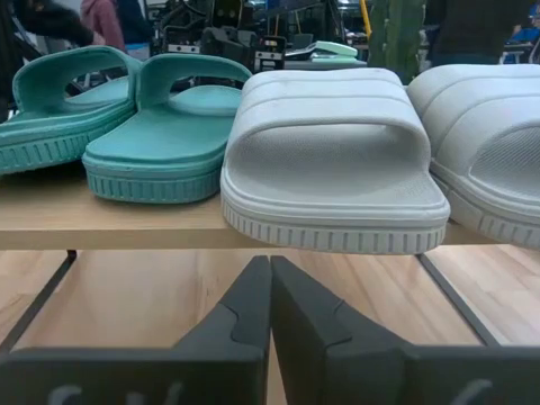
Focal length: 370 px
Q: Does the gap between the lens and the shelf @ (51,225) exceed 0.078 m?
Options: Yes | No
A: Yes
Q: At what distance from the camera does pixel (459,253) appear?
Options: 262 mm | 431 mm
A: 431 mm
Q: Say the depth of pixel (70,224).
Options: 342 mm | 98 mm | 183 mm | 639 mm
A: 183 mm
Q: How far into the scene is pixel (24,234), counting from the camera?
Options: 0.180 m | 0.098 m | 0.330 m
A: 0.180 m
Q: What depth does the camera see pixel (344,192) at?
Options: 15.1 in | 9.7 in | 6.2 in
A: 6.2 in
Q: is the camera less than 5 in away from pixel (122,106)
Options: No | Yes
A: No
